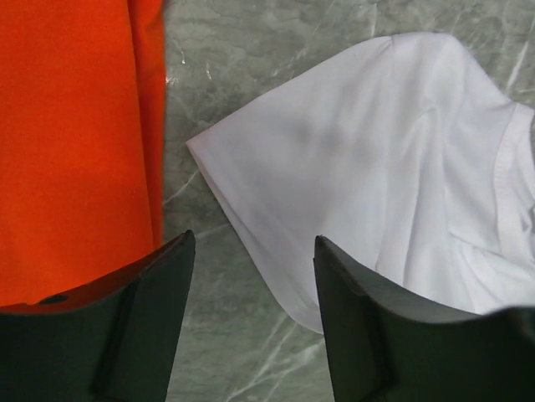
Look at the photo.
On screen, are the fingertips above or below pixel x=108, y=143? below
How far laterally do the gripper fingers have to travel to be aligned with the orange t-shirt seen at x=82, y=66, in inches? 2.9 in to the left
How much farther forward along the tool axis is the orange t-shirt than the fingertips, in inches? approximately 2.0 in
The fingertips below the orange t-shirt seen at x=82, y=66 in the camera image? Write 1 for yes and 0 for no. 1
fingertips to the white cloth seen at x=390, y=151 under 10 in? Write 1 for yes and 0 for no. 1
